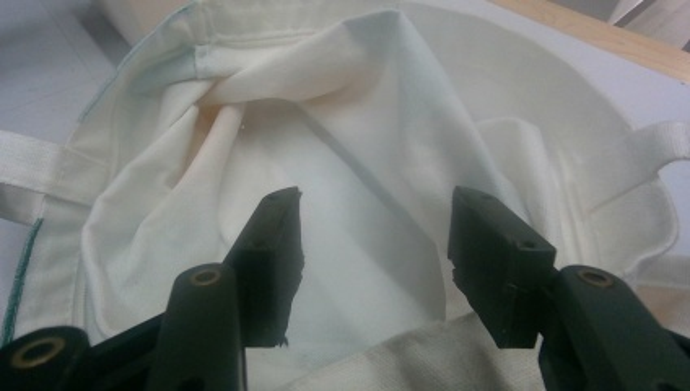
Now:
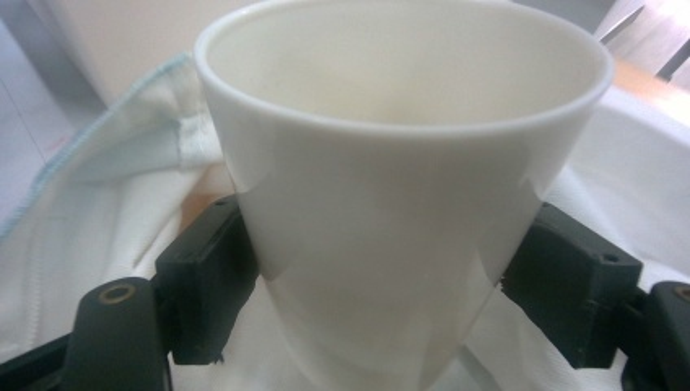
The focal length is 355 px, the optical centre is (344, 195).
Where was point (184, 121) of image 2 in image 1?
[198, 47]
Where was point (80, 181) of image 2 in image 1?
[136, 86]
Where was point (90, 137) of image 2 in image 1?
[142, 49]
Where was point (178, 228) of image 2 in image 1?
[195, 117]
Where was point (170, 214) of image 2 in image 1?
[190, 106]
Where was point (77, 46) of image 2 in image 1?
[129, 22]
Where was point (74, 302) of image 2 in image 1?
[134, 155]
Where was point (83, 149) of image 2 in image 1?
[138, 56]
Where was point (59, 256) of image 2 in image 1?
[125, 127]
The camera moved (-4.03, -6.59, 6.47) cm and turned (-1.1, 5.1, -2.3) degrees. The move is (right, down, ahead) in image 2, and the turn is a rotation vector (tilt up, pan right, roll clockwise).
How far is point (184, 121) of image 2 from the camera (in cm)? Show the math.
In image 1: (198, 47)
Lens distortion: small
Corrected for the turn = (198, 47) rotated by (1.1, -5.1, 2.3) degrees = (165, 26)
Disparity in y = 26 - 121 = -95 px
Pixels from centre = 26 - 195 = -169 px
Depth = (focal length · move down - pixels from centre · move ahead) / disparity = (355 · (-6.59) - (-169) · 6.47) / (-95) = (-2339.45 - (-1093.43)) / (-95) = -1246.02 / (-95) = 13.1 cm
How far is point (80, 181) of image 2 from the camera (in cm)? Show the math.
In image 1: (136, 86)
Lens distortion: small
Corrected for the turn = (136, 86) rotated by (1.1, -5.1, 2.3) degrees = (95, 62)
Disparity in y = 62 - 181 = -119 px
Pixels from centre = 62 - 195 = -133 px
Depth = (focal length · move down - pixels from centre · move ahead) / disparity = (355 · (-6.59) - (-133) · 6.47) / (-119) = (-2339.45 - (-860.51)) / (-119) = -1478.94 / (-119) = 12.4 cm
